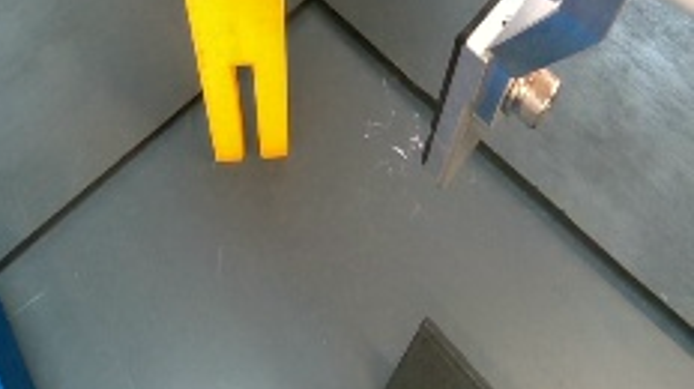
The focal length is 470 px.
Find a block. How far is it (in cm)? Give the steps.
Location: (234, 19)
Endpoints: (193, 28), (283, 22)
Size in pixels = sqrt((283 - 193)**2 + (28 - 22)**2) = 90 px
Real size ~ 4.9 cm
Distance = focal length * real size / size in pixels = 470 * 4.9 / 90 = 25.6 cm
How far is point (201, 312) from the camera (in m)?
0.288
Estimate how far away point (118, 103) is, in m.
0.327
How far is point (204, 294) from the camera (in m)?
0.294
